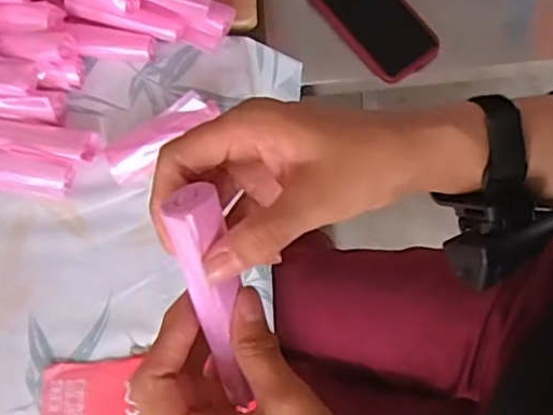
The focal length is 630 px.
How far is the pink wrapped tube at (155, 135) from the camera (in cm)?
64.1
